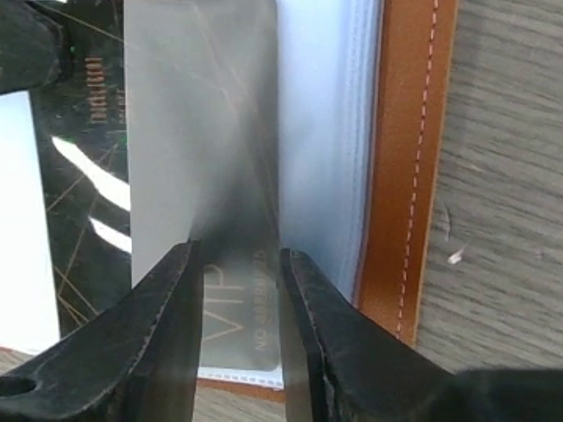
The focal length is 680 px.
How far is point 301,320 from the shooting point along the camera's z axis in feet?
0.345

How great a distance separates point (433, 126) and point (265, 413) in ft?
0.267

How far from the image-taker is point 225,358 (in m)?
0.164

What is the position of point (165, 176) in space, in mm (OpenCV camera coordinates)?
(-26, -8, 149)

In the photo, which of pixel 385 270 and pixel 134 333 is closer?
pixel 134 333

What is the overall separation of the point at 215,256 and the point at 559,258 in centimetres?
7.3

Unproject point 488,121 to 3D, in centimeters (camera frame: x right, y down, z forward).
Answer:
(4.2, -1.8, 14.0)

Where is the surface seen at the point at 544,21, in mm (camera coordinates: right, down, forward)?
(51, -37, 134)

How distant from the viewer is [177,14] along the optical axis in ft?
0.455

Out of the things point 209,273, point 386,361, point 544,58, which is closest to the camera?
point 386,361

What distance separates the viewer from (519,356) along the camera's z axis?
5.88 inches

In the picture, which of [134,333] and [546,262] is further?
[546,262]

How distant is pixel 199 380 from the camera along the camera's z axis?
6.59 inches

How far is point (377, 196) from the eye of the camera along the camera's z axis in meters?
0.146

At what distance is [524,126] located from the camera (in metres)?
0.139

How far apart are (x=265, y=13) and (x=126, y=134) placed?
40mm

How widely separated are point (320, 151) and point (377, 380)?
7.3cm

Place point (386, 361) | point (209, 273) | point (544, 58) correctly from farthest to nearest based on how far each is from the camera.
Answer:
point (209, 273) > point (544, 58) > point (386, 361)

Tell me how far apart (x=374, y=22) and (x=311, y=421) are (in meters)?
0.082

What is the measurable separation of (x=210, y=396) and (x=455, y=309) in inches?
2.56

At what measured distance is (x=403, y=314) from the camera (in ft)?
0.496

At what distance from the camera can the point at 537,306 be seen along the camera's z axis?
0.479ft

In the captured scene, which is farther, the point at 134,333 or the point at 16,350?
the point at 16,350
